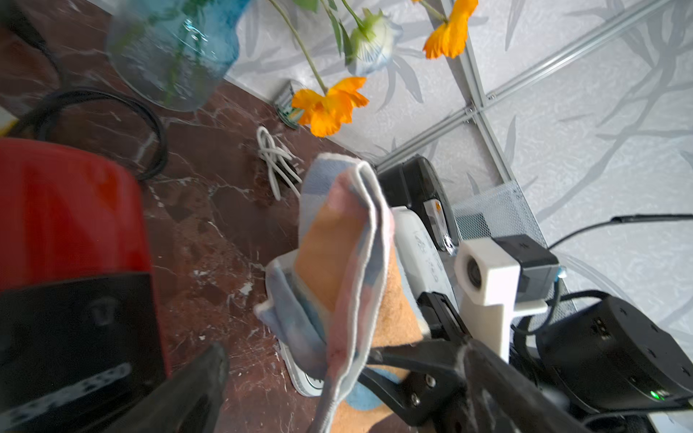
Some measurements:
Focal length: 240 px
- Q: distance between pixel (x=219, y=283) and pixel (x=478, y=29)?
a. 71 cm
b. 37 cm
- a
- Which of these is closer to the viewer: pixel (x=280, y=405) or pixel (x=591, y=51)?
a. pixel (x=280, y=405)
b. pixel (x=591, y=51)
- a
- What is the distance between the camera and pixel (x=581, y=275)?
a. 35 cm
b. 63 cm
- b
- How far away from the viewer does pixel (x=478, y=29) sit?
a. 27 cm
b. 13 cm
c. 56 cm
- c
